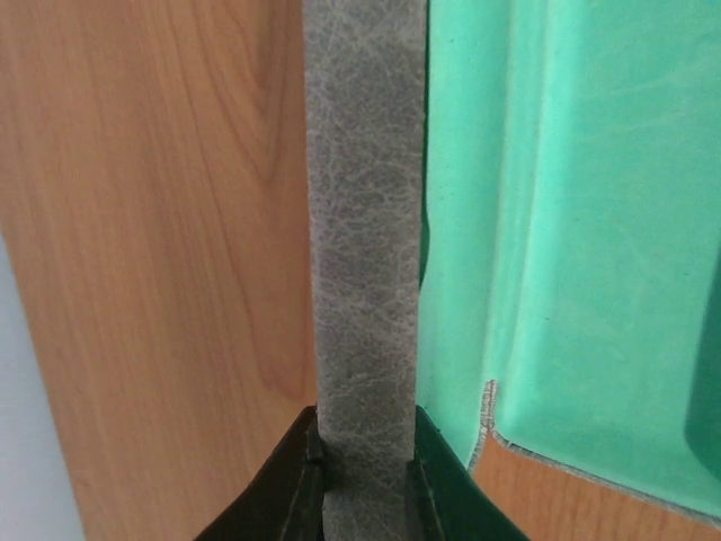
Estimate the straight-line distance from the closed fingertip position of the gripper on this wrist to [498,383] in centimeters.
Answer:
6.6

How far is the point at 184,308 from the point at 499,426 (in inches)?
5.75

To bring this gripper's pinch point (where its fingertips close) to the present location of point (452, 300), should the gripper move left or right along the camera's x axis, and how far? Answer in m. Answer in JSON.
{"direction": "right", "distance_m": 0.028}

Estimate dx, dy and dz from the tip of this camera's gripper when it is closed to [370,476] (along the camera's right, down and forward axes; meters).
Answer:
(0.001, -0.003, -0.027)

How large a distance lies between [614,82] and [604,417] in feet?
0.308

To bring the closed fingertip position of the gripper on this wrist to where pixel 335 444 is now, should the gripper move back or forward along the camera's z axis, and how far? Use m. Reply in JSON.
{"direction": "back", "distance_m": 0.025}

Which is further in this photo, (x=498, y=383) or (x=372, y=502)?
(x=498, y=383)

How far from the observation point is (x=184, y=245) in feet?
0.637

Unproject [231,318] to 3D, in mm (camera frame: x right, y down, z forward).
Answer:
(-55, 20, 195)

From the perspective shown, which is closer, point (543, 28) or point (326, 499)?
point (326, 499)

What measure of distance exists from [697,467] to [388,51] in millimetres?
140

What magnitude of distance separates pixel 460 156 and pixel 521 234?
29mm

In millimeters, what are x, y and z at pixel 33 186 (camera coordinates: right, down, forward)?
(-172, -45, 232)

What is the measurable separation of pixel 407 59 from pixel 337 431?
5.5cm

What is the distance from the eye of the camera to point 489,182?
12.7 centimetres

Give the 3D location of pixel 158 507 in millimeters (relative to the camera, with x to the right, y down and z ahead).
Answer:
(-125, 148, 275)

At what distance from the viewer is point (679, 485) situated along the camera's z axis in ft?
0.414

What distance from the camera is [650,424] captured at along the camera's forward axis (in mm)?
125

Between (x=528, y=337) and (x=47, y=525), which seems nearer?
(x=528, y=337)

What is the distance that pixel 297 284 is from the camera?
0.566 ft

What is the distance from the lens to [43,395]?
325mm

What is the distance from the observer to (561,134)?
0.381 ft

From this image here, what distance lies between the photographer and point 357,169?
0.061 meters

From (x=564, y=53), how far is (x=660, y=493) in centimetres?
12.8

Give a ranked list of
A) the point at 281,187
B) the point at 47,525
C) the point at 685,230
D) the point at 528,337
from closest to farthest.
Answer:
1. the point at 685,230
2. the point at 528,337
3. the point at 281,187
4. the point at 47,525

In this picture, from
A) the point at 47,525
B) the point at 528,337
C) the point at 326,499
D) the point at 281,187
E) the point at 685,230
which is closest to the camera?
the point at 326,499

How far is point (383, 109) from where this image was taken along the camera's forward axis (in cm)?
5.8
